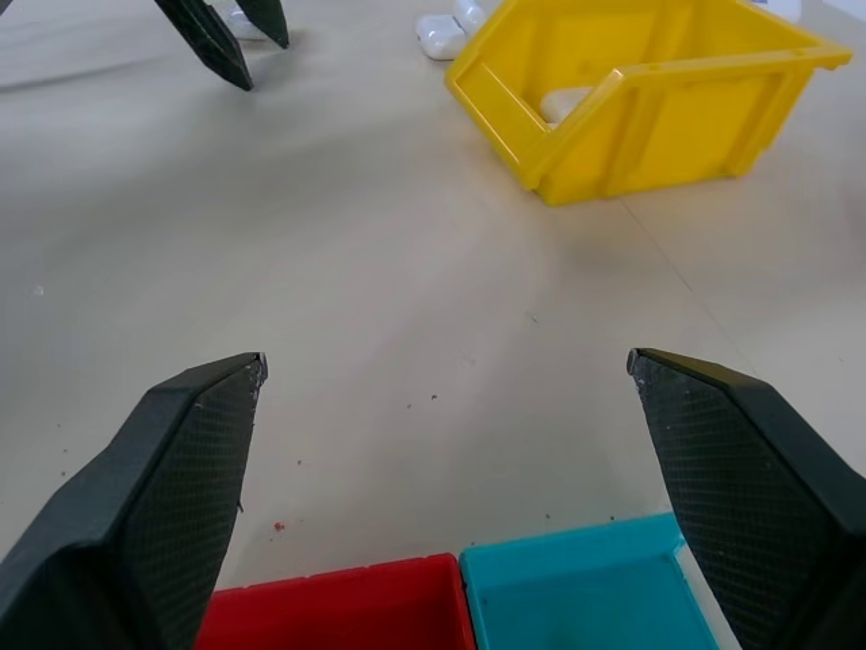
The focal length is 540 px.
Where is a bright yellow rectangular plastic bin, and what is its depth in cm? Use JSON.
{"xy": [696, 80], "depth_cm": 25.2}
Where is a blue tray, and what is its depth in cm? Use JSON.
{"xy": [543, 608], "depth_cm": 14.3}
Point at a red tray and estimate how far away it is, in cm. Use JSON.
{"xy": [395, 605], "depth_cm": 13.8}
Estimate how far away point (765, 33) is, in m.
0.310
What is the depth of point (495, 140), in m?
0.295
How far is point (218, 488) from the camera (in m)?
0.078
